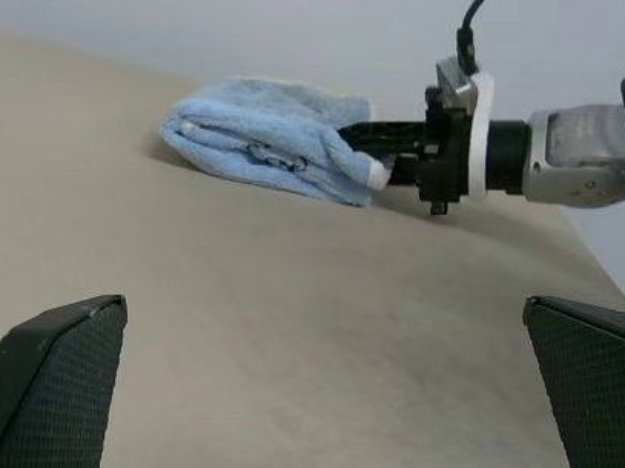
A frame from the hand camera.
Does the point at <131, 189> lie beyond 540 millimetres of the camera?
no

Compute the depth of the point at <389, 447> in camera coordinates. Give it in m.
0.205 metres

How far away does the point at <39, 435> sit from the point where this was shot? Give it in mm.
65 millimetres

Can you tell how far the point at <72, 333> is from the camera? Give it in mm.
76 millimetres

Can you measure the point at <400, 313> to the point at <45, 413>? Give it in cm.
24.1 centimetres

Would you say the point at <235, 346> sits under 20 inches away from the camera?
yes

